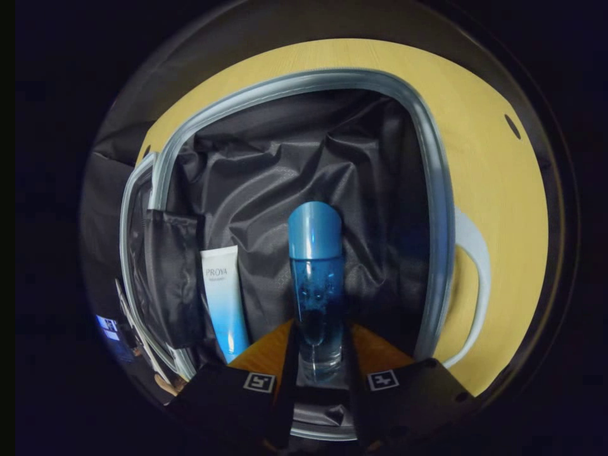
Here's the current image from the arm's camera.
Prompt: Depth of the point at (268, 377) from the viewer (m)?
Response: ~0.069 m

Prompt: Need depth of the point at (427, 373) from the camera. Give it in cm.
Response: ~5.9 cm

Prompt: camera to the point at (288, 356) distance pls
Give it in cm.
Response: ~9.3 cm

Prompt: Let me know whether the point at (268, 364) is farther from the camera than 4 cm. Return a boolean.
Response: true

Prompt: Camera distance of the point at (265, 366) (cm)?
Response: ~8.2 cm

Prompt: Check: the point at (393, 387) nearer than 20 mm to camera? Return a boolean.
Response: false

